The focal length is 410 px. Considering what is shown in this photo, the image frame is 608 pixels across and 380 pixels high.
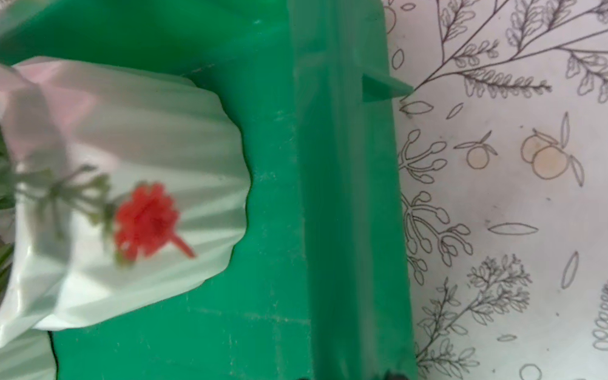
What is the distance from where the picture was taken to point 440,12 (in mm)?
128

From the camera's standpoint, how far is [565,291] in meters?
0.11

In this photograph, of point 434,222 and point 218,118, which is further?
point 218,118

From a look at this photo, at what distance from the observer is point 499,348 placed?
127mm

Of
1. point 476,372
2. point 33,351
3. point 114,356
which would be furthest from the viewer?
point 33,351

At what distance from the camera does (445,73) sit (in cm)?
12.9

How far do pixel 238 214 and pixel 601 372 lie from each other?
13.2 cm

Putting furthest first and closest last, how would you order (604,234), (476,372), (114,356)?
(114,356) > (476,372) > (604,234)

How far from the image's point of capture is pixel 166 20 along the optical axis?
0.15m

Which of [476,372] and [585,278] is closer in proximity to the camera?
[585,278]

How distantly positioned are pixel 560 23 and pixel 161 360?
8.52 inches

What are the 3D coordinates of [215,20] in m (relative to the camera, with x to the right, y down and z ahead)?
(-0.031, -0.057, 0.149)

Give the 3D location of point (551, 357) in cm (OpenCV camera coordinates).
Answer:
(7.5, 4.7, 11.8)

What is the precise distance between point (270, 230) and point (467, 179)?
0.08m

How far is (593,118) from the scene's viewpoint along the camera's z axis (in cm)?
10.5

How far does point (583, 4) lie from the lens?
0.343ft

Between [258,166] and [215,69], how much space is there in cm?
4.3

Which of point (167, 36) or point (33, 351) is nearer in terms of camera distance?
point (167, 36)

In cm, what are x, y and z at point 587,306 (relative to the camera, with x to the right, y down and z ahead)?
(8.2, 3.1, 11.1)

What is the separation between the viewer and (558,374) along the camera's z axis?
0.12 metres

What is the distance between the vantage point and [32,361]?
27.4cm

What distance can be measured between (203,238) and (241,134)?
4.1 cm

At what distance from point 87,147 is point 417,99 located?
0.340ft
